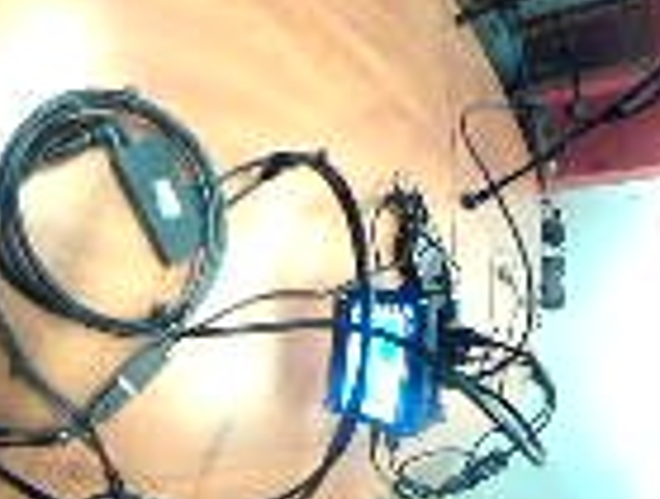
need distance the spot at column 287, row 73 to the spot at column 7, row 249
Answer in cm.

~29.7 cm

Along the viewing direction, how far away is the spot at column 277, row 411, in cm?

~32.7 cm

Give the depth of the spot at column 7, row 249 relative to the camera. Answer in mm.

~140 mm

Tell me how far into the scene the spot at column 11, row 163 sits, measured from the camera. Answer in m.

~0.137 m

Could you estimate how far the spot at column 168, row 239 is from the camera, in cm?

~22.5 cm

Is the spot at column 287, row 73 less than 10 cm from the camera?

Nope

